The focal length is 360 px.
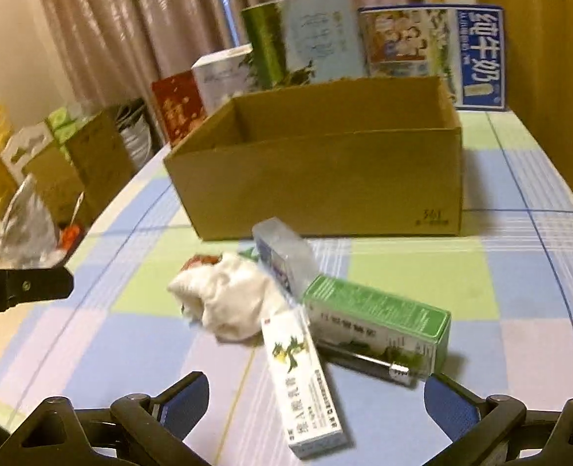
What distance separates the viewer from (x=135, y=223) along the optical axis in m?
0.606

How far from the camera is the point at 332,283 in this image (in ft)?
0.978

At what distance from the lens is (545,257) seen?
1.087 feet

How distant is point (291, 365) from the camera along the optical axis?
0.907ft

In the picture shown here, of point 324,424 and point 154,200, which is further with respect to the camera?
point 154,200

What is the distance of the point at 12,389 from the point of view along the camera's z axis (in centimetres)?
35.9

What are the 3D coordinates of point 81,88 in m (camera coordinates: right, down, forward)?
(-1.185, -0.876, 1.790)

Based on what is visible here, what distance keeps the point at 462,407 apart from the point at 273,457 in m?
0.205

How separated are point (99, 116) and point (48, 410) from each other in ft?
5.272

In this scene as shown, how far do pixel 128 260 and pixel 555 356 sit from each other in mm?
547

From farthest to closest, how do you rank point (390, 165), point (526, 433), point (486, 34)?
point (486, 34) → point (390, 165) → point (526, 433)

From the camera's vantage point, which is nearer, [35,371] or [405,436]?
[405,436]

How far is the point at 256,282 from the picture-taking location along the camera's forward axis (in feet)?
1.172

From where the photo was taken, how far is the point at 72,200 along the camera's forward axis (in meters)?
1.256

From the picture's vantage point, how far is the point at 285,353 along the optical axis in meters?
0.288

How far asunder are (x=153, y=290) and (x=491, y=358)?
1.277ft

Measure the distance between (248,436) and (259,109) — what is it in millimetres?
486

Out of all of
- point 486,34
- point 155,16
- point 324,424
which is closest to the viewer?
point 324,424

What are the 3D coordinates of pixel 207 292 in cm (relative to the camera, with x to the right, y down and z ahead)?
(-7.0, 5.1, 32.0)

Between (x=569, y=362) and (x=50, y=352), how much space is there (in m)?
0.581

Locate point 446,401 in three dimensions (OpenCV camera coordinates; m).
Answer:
(0.049, 0.050, 0.097)

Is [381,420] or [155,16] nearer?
[381,420]

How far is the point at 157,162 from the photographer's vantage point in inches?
31.70
